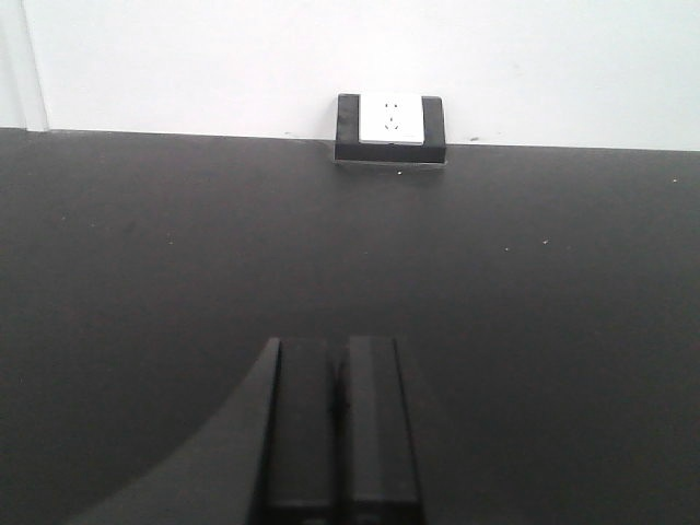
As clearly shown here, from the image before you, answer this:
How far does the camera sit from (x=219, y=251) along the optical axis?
500mm

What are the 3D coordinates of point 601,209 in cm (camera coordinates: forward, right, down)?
(61.1, 29.6, -3.3)

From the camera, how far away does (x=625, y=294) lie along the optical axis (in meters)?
0.46

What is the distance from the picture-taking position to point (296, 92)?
0.77 meters

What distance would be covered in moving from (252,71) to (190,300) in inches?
16.78

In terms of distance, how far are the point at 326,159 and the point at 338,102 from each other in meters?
0.09

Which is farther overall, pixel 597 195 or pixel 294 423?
pixel 597 195

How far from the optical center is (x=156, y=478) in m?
0.07

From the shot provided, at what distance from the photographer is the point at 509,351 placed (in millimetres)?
387

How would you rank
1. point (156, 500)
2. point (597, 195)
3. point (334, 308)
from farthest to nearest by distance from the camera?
point (597, 195) > point (334, 308) > point (156, 500)

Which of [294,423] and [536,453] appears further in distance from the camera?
[536,453]

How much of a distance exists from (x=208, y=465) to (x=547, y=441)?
29.3 cm

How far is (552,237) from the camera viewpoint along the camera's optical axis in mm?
545

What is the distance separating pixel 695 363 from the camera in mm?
383

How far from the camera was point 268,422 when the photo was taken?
0.09m

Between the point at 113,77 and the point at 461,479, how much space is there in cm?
79.1

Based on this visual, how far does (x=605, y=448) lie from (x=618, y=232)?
0.31m

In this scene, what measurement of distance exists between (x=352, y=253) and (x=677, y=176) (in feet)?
1.57

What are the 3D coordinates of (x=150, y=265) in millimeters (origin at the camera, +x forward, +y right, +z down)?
(474, -163, 23)

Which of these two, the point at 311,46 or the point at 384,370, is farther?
the point at 311,46

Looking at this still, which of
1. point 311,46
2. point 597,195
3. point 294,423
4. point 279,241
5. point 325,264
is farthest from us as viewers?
point 311,46

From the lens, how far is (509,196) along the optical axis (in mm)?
635

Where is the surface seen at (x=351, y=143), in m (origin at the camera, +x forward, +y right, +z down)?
(0.716, 0.019, -0.125)
